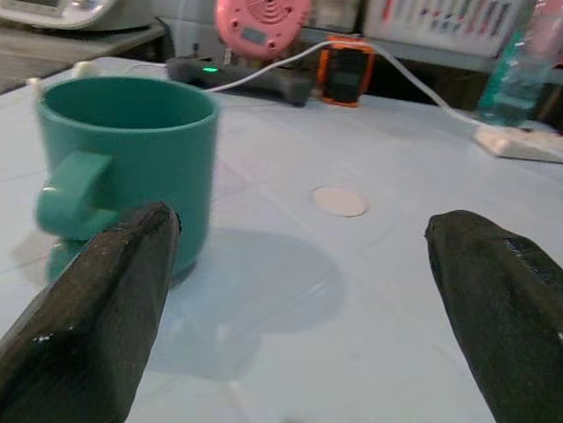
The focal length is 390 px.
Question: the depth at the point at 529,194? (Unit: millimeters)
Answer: Estimated at 406mm.

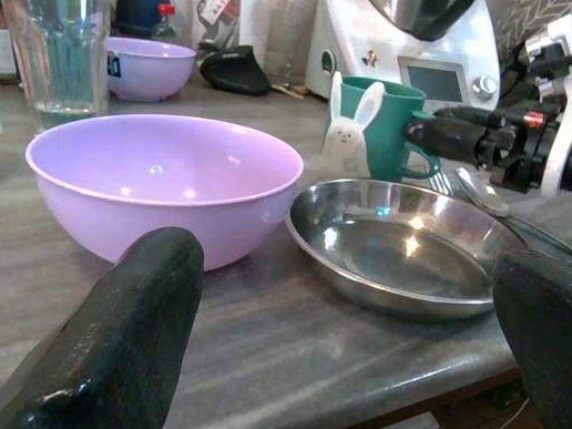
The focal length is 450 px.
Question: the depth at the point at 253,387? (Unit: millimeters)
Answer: Estimated at 199mm.

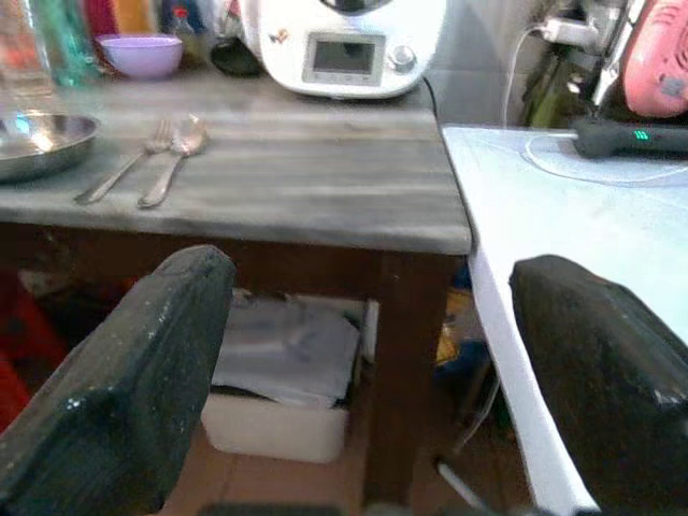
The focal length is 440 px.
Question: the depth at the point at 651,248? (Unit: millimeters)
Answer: Estimated at 330mm.

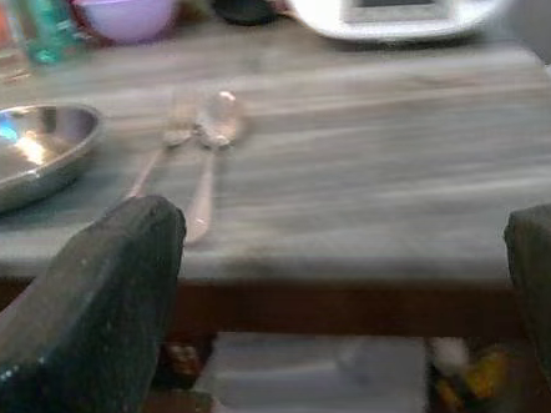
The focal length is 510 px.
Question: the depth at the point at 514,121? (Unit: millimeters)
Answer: Estimated at 376mm.

